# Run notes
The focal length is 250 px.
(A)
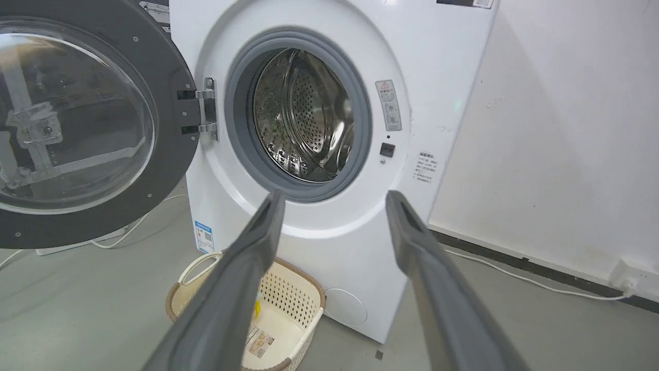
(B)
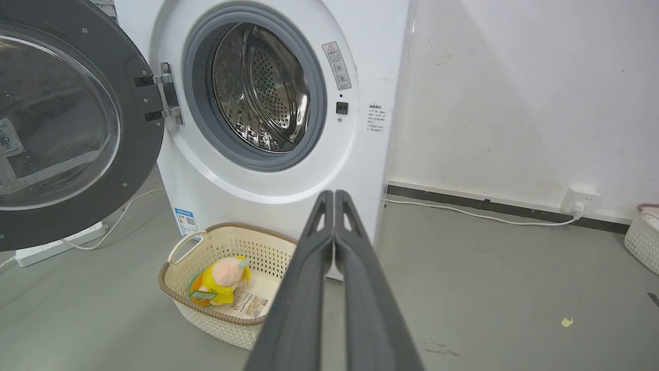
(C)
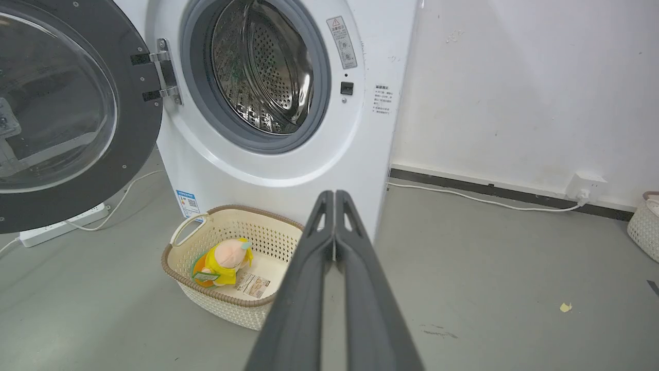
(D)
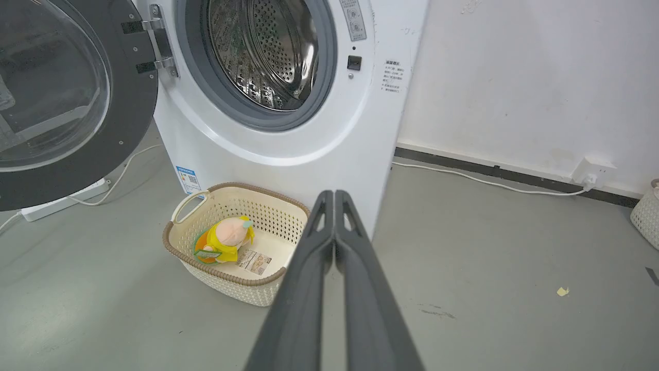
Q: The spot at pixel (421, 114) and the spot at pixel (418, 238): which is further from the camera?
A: The spot at pixel (421, 114).
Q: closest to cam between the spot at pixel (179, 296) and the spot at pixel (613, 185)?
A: The spot at pixel (179, 296).
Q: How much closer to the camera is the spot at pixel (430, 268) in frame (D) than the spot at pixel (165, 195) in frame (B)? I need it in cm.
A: 41.8 centimetres.
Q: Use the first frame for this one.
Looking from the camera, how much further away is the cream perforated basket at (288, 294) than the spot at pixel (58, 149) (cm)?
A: 24.2 centimetres.
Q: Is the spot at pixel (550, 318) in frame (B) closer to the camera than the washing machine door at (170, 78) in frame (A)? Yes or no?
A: No.
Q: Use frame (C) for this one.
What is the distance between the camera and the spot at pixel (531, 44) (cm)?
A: 73.6 centimetres.
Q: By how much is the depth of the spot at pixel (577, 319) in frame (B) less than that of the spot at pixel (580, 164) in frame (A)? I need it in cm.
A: 11.8 centimetres.
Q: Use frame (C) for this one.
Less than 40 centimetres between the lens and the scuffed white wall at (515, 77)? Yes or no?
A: No.
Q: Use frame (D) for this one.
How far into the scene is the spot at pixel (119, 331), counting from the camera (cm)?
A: 52.2 centimetres.
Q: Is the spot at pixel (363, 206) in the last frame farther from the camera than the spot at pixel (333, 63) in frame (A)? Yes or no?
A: Yes.
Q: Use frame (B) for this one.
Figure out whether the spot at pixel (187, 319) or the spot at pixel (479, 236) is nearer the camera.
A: The spot at pixel (187, 319).
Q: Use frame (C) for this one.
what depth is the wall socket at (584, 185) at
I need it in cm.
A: 85.0 centimetres.
